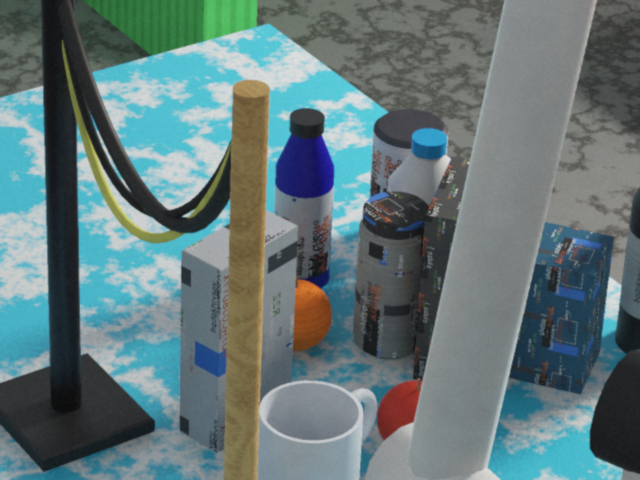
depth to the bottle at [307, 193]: 2.08 metres
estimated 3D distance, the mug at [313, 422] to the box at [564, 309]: 0.23 metres
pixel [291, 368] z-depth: 1.97 metres
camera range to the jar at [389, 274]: 2.00 metres
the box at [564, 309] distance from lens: 1.98 metres
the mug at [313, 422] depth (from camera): 1.90 metres
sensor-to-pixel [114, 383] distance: 1.98 metres
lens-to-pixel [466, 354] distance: 1.64 metres
